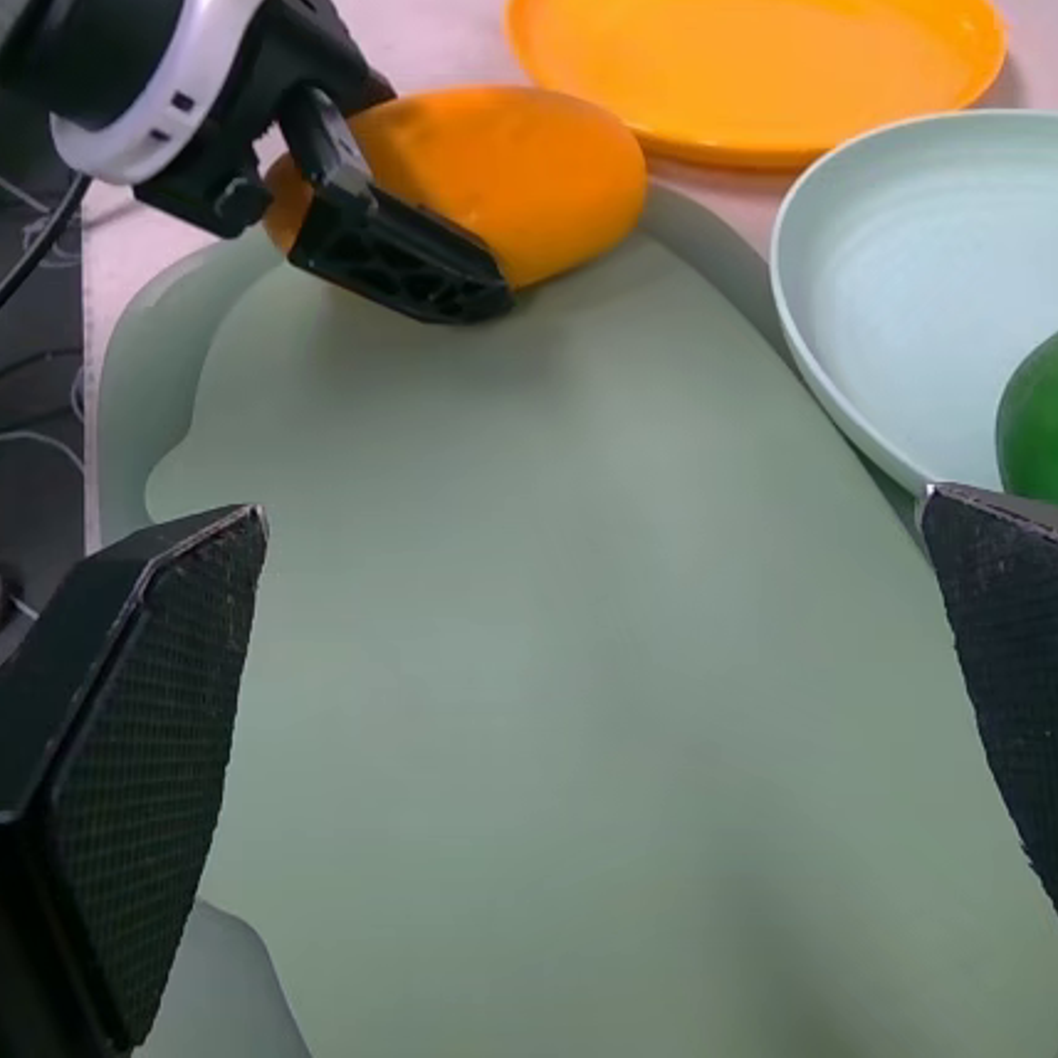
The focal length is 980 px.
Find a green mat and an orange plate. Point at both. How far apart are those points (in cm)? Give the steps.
Green mat: at (569, 713), depth ≈ 21.5 cm
Orange plate: at (757, 35), depth ≈ 40.1 cm
Offset across the image ≈ 24.8 cm
Depth offset = 40.1 - 21.5 = 18.6 cm
Total distance = sqrt(offset across the image^2 + depth offset^2) = sqrt(24.8^2 + 18.6^2) = 31.0 cm
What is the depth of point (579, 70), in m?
0.384
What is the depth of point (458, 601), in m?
0.236
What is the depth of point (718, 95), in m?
0.372
